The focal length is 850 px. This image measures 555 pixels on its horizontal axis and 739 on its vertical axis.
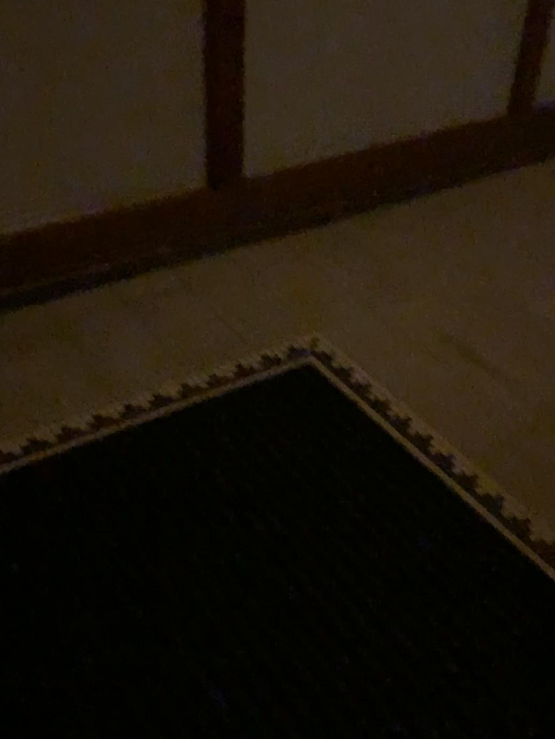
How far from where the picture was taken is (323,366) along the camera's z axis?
2.21 metres

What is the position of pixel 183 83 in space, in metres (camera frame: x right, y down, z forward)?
(-0.26, -0.80, 2.38)

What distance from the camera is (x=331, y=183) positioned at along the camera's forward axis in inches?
113

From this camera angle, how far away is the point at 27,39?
2089mm

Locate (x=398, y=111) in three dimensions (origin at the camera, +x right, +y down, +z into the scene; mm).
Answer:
(416, -884, 2913)

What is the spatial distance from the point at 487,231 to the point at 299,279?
729mm

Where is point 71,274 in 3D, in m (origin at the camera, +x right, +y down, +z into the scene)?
(-0.59, -0.27, 2.47)

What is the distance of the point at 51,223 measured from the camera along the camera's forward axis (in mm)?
2375

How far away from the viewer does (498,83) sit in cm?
309

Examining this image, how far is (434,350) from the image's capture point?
228 centimetres

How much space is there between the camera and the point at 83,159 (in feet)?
7.66

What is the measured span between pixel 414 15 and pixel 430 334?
1110mm

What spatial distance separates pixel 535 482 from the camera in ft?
6.23

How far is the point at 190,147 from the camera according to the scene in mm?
2504

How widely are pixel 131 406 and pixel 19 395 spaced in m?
0.28
